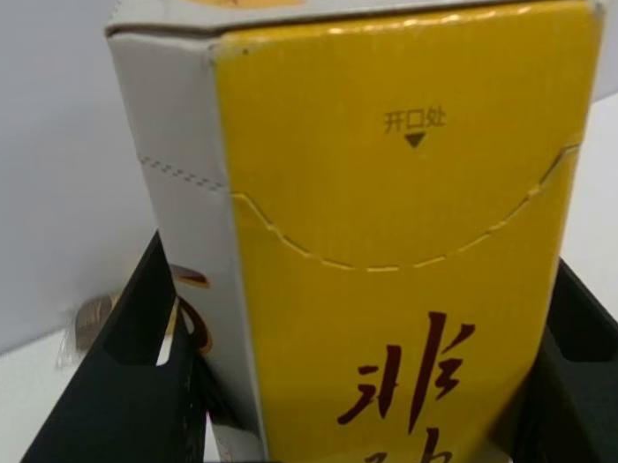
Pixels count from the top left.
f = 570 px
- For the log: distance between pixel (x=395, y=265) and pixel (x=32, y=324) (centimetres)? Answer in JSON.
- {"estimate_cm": 43.7}
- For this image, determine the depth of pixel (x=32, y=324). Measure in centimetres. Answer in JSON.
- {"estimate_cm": 43.5}
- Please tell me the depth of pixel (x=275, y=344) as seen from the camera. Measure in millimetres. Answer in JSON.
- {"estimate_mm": 69}
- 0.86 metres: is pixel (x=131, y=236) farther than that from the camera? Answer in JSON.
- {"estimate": false}
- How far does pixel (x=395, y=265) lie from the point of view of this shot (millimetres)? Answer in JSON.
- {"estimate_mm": 66}
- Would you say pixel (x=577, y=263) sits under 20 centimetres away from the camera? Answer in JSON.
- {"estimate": false}
